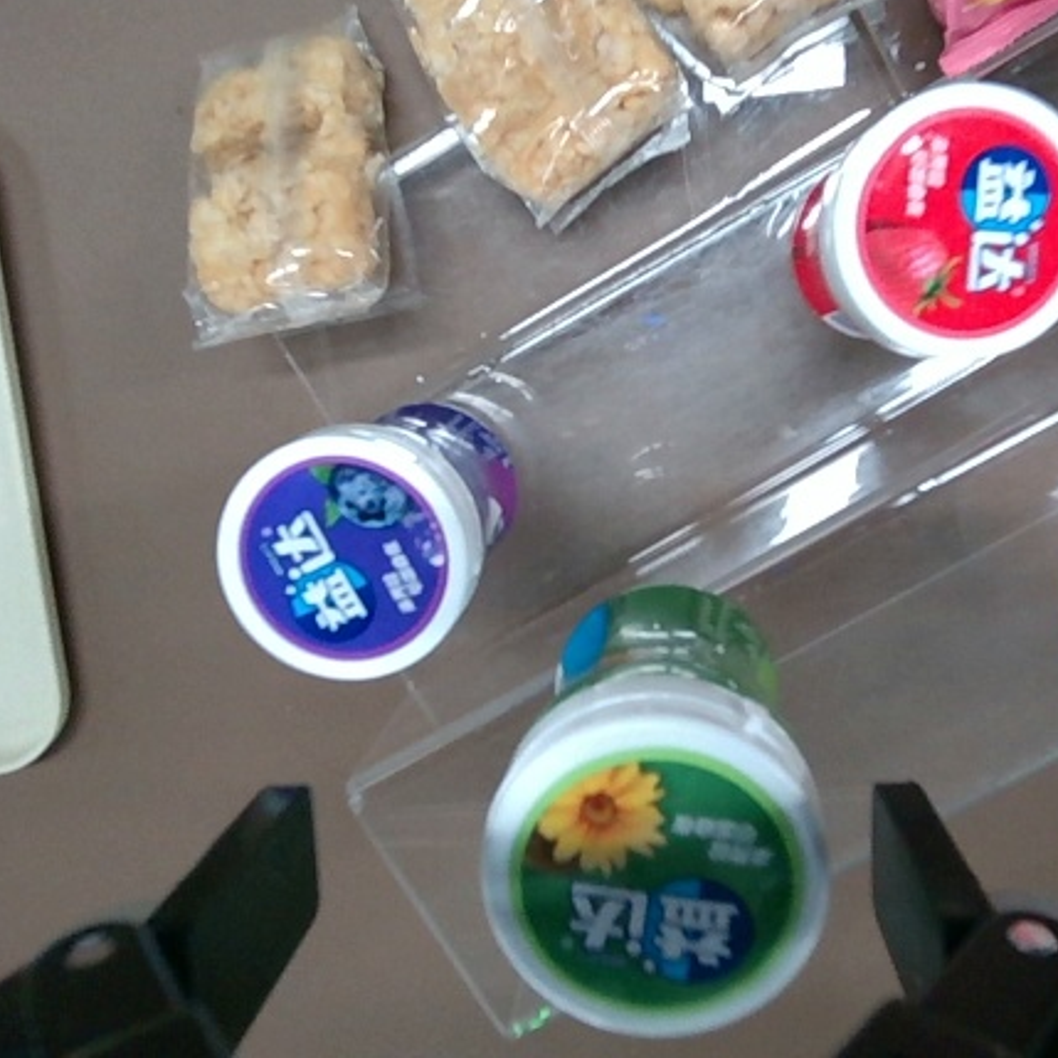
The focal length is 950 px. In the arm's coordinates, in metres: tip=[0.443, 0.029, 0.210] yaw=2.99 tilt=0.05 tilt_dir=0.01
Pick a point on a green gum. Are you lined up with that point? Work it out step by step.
Green gum: at (657, 849)
Spot straight below the gripper: (602, 793)
Offset right in the picture ≈ 0.009 m
Offset up in the picture ≈ -0.005 m
Picture right, in the arm's axes = (cos(yaw), sin(yaw)) = (cos(2.99), sin(2.99)) = (-0.989, 0.151)
Picture up, in the arm's axes = (-sin(yaw), cos(yaw)) = (-0.151, -0.989)
Move = offset right * picture right + offset up * picture up = 0.009 * (-0.989, 0.151) + (-0.005) * (-0.151, -0.989) = (-0.008, 0.006) m
Goal = tip + move = (0.443, 0.029) + (-0.008, 0.006) = (0.435, 0.035) m
Distance to move = sqrt((-0.008)^2 + 0.006^2) = 0.010 m
Lined up (within 0.02 m)? 0.010 < 0.02, so yes
